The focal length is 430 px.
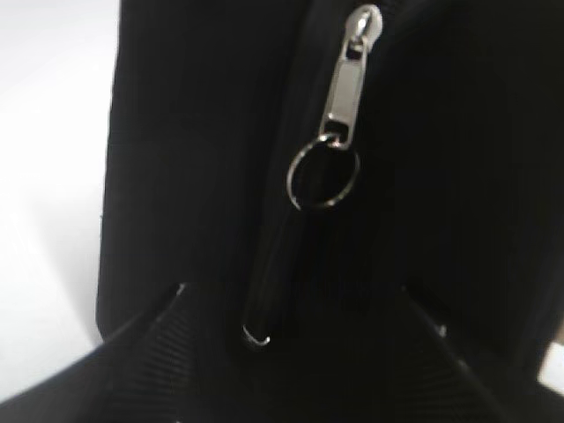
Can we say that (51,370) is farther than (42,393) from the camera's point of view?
Yes

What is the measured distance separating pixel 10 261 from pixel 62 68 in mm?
177

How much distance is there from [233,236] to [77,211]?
99mm

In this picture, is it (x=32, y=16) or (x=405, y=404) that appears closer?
(x=405, y=404)

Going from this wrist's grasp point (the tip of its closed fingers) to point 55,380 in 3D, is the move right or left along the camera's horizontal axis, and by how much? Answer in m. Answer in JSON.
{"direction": "left", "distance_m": 0.039}

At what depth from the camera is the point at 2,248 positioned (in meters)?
0.169

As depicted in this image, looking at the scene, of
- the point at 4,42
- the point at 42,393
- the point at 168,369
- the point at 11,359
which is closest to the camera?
the point at 42,393

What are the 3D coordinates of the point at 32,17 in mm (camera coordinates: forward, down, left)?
(352, -147, 204)

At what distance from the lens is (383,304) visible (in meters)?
0.116

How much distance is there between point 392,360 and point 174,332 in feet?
0.180

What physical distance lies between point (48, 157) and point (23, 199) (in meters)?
0.034

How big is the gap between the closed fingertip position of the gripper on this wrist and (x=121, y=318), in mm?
64

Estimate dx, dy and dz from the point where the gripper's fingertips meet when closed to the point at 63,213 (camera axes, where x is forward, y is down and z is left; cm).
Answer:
(7.0, -2.6, 9.8)

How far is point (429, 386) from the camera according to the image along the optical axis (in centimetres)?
8.8

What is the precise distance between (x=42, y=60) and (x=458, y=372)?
0.320 metres

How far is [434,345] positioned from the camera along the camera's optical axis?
88mm

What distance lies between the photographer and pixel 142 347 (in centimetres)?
8.2

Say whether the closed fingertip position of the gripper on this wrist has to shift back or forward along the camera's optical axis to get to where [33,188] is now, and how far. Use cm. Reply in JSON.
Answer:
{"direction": "forward", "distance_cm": 7.9}

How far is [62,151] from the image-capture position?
0.224 meters

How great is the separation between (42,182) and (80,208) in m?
0.026

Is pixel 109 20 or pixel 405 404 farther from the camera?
pixel 109 20

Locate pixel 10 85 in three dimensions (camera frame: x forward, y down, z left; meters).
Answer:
(0.265, -0.069, 0.167)

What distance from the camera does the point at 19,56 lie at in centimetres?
29.6

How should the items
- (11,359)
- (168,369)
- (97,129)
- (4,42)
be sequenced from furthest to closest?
1. (4,42)
2. (97,129)
3. (11,359)
4. (168,369)

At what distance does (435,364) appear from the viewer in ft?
0.281

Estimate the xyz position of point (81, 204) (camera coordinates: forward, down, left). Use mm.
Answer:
(197, 2, 92)

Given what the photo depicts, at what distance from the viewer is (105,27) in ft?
1.195
